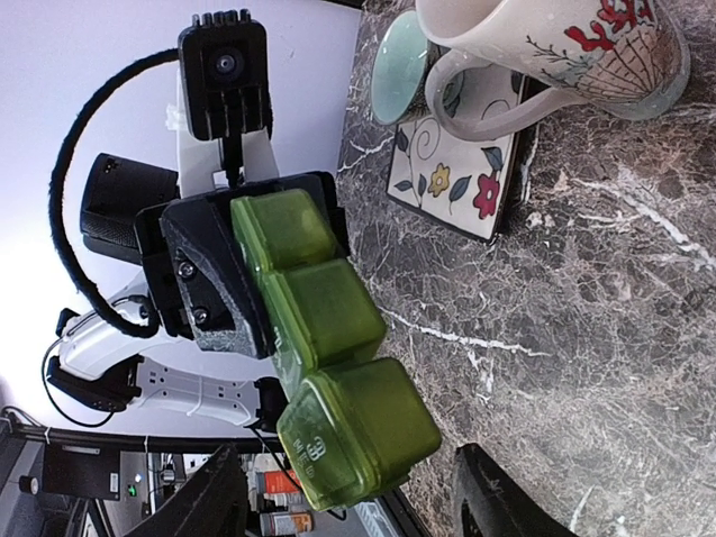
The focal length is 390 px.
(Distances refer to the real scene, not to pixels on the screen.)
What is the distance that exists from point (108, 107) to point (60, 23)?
0.736 ft

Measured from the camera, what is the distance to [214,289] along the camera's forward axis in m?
0.150

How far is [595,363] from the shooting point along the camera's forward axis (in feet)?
0.674

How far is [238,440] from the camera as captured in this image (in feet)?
2.696

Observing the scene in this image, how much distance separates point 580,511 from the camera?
0.190 meters

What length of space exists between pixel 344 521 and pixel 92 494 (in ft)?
2.325

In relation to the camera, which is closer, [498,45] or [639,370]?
[498,45]

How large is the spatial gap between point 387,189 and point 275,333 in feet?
1.259

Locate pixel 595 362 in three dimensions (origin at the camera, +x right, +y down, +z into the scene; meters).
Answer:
(0.149, 0.058, 0.205)

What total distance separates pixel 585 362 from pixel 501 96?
216 mm

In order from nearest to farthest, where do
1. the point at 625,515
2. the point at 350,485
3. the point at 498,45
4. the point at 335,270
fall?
the point at 350,485 < the point at 335,270 < the point at 498,45 < the point at 625,515

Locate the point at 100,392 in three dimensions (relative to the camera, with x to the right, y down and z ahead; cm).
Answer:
(-30.2, 14.7, 36.8)

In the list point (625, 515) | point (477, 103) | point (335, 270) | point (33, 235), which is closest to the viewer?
point (335, 270)

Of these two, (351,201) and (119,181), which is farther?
(351,201)

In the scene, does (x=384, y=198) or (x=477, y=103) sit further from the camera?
(x=384, y=198)

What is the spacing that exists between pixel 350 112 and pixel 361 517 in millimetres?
667

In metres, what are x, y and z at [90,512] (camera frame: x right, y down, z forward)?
(-3.313, 3.058, 3.312)

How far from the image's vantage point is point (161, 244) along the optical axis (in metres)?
0.163

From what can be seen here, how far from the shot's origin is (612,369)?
0.193 m

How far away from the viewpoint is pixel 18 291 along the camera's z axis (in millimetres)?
573

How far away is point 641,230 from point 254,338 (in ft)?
0.696

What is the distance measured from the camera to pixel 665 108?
157mm

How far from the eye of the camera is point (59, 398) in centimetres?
64.1
